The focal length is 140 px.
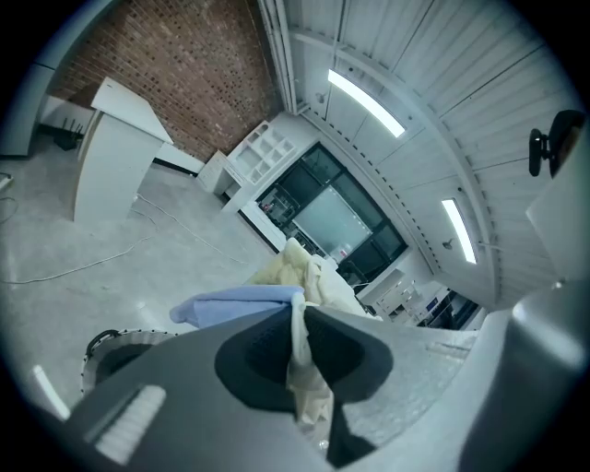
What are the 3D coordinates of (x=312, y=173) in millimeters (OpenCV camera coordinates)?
(381, -1499, 3047)

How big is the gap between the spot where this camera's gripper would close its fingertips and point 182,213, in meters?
1.880

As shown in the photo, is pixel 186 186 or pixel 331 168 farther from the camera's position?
pixel 331 168

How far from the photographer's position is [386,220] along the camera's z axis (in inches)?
120.81

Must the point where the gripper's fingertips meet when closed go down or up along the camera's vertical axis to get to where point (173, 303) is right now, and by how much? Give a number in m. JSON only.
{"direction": "down", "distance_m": 0.380}

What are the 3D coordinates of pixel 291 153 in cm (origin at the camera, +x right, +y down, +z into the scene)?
(-8.0, -171.7, 255.5)

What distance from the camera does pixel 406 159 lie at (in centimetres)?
165.4

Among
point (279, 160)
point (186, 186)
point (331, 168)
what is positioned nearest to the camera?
point (186, 186)

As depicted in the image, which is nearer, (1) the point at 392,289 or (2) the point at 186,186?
(2) the point at 186,186

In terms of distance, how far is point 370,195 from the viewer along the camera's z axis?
3.031m

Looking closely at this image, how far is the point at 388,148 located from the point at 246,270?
9.414ft

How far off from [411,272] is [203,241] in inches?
168.36

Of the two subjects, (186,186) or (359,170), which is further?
(359,170)

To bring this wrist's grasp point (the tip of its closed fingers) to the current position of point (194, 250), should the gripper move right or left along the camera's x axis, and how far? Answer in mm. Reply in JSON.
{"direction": "left", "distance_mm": 1000}

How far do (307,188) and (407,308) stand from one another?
12.199 ft

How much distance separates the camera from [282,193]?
3.200m

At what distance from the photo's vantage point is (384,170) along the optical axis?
7.558ft

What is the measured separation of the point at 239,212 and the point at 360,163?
9.365ft

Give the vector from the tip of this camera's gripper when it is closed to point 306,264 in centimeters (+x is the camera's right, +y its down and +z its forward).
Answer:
(1.5, 0.4, 18.5)

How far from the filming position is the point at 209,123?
5.484ft

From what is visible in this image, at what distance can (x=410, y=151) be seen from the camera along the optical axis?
1474 millimetres

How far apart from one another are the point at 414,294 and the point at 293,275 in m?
3.691

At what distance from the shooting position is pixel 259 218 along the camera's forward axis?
9.657 feet

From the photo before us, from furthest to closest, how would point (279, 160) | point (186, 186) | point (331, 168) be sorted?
1. point (331, 168)
2. point (279, 160)
3. point (186, 186)

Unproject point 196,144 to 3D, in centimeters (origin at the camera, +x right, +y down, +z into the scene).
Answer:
(-170.3, -161.6, 181.1)

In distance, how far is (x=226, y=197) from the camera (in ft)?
9.583

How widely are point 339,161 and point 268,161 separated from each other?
66.35 inches
